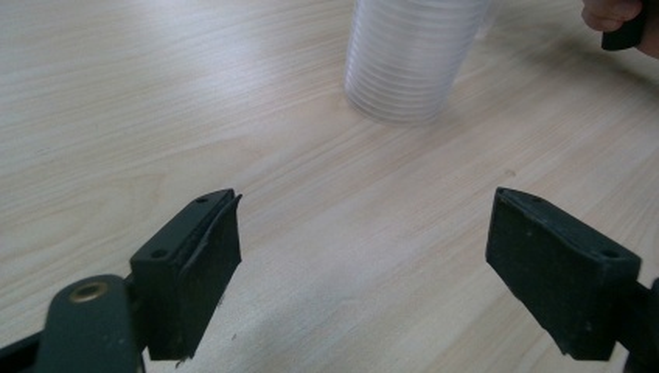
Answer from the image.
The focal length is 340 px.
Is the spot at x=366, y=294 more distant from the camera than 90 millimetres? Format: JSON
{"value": true}
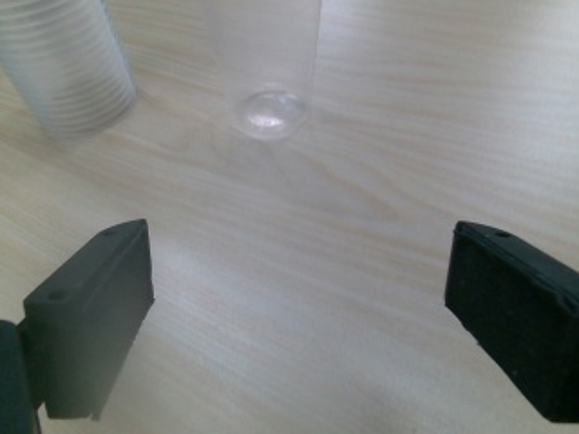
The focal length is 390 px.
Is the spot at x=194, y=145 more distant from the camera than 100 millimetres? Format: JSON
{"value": true}
